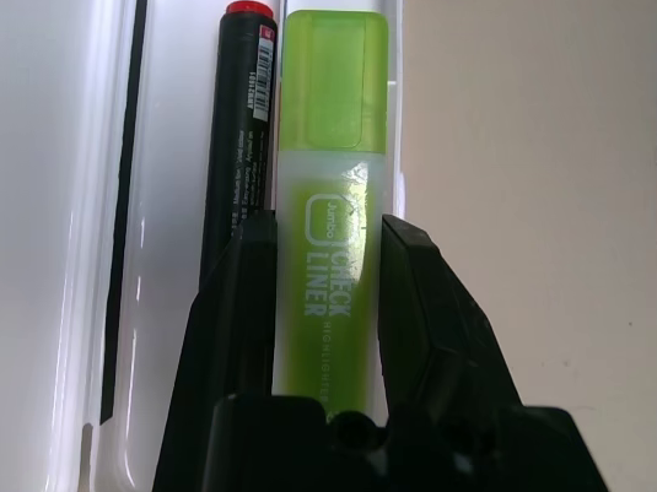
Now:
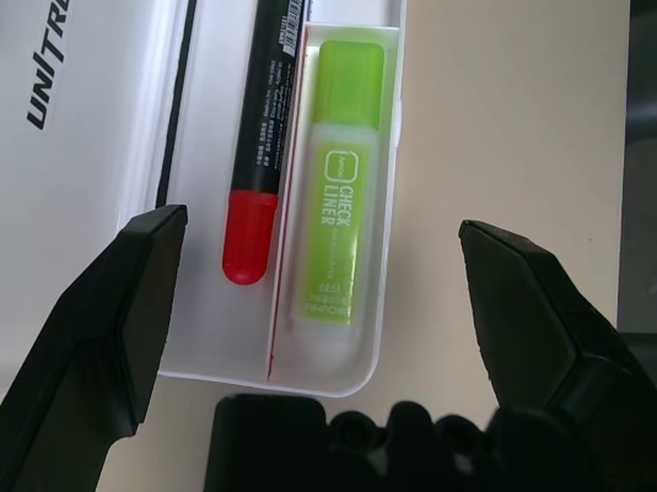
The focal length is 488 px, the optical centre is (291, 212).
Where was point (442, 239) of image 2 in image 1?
hidden
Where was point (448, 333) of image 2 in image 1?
hidden
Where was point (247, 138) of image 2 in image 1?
[215, 231]
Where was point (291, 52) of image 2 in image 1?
[263, 116]
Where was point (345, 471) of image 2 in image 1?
on the gripper
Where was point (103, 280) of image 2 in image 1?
on the gripper
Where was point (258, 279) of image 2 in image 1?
hidden
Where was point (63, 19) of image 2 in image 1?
out of view
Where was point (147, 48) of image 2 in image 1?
[82, 120]
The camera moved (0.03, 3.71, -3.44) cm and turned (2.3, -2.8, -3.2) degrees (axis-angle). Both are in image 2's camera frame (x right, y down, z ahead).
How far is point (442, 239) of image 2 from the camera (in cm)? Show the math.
Match in image 1: hidden, so can't triangulate
Depth by eye ~ 18.1 cm
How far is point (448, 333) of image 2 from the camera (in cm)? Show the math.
Match in image 1: hidden, so can't triangulate
Depth by eye ~ 17.5 cm
